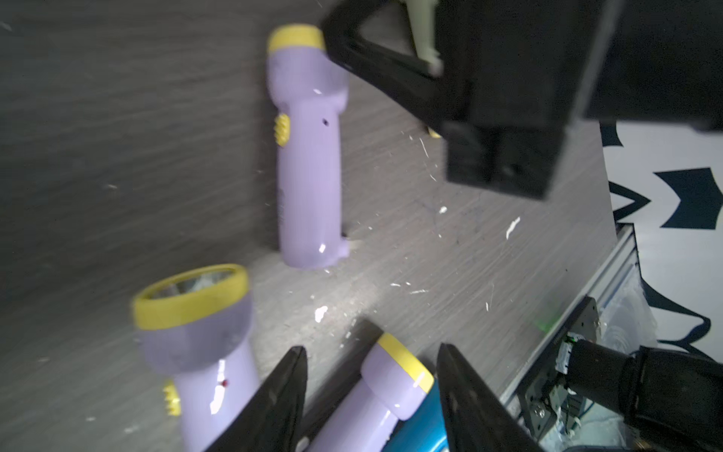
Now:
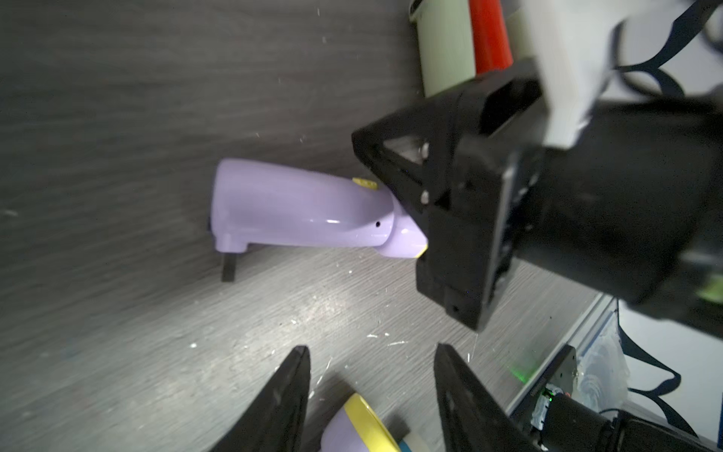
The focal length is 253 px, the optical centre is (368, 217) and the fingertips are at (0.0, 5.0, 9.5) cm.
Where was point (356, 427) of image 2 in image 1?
[392, 355]
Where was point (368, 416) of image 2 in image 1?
[402, 348]
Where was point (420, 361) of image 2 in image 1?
[441, 308]
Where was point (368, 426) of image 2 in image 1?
[403, 355]
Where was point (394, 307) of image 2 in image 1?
[412, 259]
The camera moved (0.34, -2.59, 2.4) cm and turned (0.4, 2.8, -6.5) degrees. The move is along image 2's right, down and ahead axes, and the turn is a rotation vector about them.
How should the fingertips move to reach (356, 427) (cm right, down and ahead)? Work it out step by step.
In image 1: (392, 355)
Lens distortion: small
Corrected for the turn = (392, 355) rotated by (-0.4, -2.8, 6.5) degrees = (364, 358)
Disparity in y = 358 - 427 = -69 px
Pixels from centre = 358 - 217 = 141 px
Depth = (focal length × move down - pixels from centre × move ahead) / disparity = (253 × (-2.59) - 141 × 2.4) / (-69) = (-655.27 - 338.4) / (-69) = -993.67 / (-69) = 14.4 cm
Right of the camera ≈ -0.7 cm
Down from the camera ≈ 11.2 cm
Offset = (right, down, depth) - fingertips = (-0.7, 11.2, 14.4) - (0.0, 5.0, 9.5) = (-0.7, 6.2, 4.9) cm
Between the fingers? no
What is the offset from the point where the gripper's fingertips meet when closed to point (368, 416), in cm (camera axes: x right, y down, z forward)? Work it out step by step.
In image 1: (402, 348)
Lens distortion: small
Corrected for the turn = (402, 348) rotated by (-0.4, -2.8, 6.5) degrees = (375, 352)
Disparity in y = 352 - 416 = -64 px
Pixels from centre = 352 - 217 = 135 px
Depth = (focal length × move down - pixels from centre × move ahead) / disparity = (253 × (-2.59) - 135 × 2.4) / (-64) = (-655.27 - 324) / (-64) = -979.27 / (-64) = 15.3 cm
Right of the camera ≈ 0.0 cm
Down from the camera ≈ 11.3 cm
Offset = (right, down, depth) - fingertips = (0.0, 11.3, 15.3) - (0.0, 5.0, 9.5) = (0.0, 6.3, 5.8) cm
Between the fingers? no
